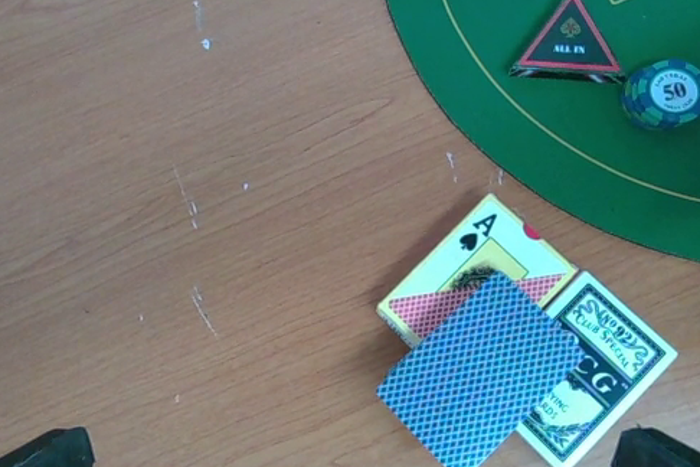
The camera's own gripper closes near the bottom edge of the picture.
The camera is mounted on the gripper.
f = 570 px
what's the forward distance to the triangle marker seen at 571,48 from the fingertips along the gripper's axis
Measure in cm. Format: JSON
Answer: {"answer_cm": 29.2}
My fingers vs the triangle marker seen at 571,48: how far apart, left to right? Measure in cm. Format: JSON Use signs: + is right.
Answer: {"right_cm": 13.3}
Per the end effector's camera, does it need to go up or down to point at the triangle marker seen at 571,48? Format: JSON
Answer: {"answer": "up"}
